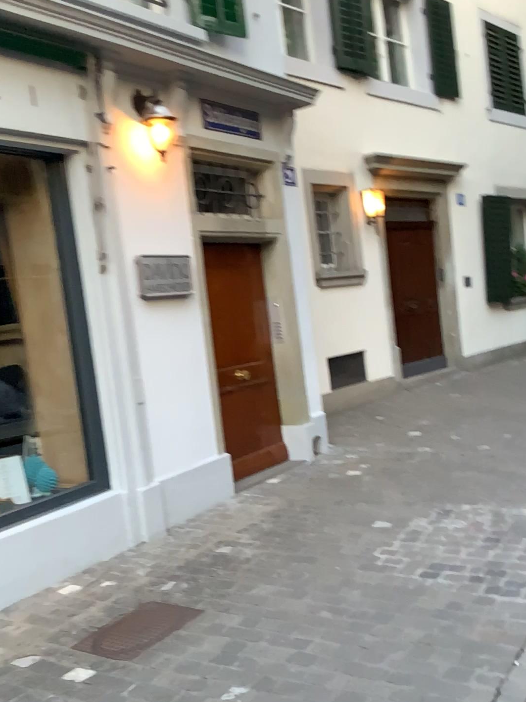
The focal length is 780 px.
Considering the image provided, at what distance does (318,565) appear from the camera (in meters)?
3.99

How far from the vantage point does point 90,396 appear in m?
4.67

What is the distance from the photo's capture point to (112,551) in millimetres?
4534

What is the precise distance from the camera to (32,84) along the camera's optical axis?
13.9 ft

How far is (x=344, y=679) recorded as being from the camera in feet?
9.31

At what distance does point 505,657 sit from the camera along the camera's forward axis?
2.89 meters

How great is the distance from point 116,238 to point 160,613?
227 cm

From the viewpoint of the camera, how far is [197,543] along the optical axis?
455 centimetres

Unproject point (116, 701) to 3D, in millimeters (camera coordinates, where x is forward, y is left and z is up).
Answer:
(2853, 537, -1281)

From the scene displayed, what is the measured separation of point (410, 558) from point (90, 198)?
8.93 ft

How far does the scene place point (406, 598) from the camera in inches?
137

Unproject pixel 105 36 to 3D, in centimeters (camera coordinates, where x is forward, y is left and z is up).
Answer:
(438, 89, 178)

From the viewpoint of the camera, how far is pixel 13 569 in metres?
4.00

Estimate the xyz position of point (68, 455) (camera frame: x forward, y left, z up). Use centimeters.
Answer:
(480, 120, -64)
